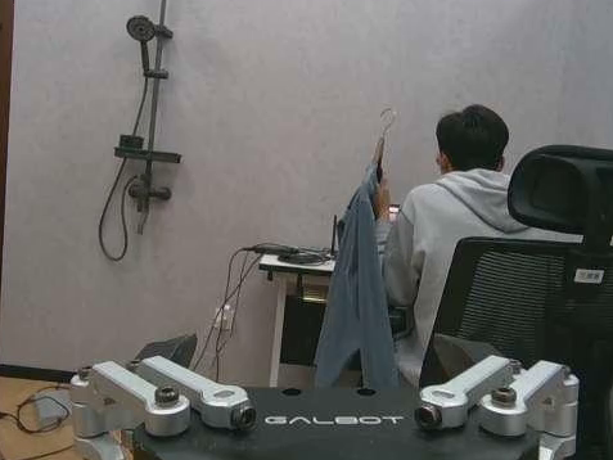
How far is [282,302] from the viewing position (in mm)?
2083

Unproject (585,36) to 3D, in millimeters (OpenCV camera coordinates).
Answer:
(1179, -820, 2149)

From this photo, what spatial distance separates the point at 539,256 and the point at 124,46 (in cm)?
200.3

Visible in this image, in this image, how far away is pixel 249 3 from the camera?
2254 mm

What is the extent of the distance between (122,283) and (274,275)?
2.536 feet

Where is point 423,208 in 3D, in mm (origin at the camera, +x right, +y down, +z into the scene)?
(291, -53, 1270)

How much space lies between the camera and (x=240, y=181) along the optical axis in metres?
2.307

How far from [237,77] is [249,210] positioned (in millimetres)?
603

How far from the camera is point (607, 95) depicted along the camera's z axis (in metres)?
1.950

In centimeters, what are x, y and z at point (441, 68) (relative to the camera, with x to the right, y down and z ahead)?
(60.8, -73.0, 229.0)

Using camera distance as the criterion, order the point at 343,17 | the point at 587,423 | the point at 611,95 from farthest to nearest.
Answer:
1. the point at 343,17
2. the point at 611,95
3. the point at 587,423

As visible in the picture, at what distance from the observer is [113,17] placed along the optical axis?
2246mm

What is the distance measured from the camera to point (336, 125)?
2.298 metres

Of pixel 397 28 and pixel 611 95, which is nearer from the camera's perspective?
pixel 611 95

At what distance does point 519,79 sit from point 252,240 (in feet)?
4.656

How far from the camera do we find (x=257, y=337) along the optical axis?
234.6cm

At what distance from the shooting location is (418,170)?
2.318 meters

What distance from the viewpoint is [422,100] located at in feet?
7.538

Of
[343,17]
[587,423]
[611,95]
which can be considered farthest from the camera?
[343,17]

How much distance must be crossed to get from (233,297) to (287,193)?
1.781 ft

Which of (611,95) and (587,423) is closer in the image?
(587,423)

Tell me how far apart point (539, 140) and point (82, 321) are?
225.4 centimetres

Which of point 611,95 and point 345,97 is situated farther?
point 345,97
